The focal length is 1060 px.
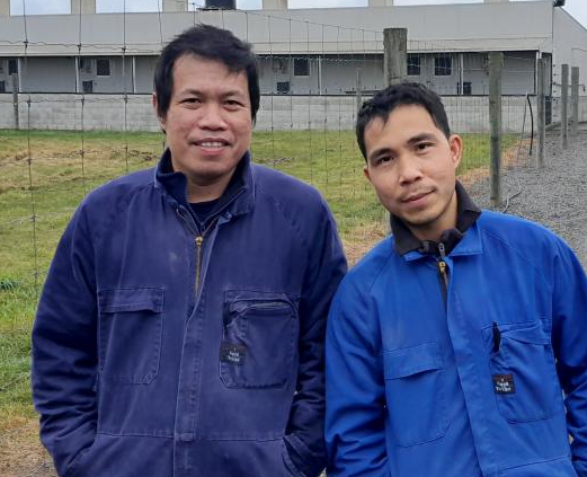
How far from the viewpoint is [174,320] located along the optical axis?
8.59 ft

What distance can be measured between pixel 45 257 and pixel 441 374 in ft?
31.4

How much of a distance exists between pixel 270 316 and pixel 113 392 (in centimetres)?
44

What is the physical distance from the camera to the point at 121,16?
137 ft

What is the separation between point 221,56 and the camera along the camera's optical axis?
9.04ft

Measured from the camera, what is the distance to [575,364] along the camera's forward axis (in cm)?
267

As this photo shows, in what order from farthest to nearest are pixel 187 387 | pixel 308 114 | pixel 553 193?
1. pixel 308 114
2. pixel 553 193
3. pixel 187 387

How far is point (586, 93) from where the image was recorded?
45.5m

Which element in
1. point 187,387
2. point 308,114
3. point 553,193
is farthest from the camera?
point 308,114

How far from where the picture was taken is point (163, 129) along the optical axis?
2870 mm

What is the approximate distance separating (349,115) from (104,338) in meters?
33.8

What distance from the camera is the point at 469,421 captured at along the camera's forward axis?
2537mm

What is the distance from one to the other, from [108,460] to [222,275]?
541 mm

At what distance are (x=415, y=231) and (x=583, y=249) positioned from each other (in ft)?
30.4

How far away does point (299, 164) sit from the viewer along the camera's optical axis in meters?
21.8

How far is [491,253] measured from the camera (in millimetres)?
2665

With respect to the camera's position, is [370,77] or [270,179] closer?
[270,179]

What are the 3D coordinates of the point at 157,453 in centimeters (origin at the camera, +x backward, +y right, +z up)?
(-258, -33, -53)

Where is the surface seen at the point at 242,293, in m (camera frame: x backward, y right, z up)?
(-2.64, -0.13, -0.14)

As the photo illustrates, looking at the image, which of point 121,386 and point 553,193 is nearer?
point 121,386

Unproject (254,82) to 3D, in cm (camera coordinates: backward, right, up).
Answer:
(-285, -11, 42)

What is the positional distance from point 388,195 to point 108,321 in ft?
2.59

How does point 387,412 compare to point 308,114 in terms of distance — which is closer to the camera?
point 387,412
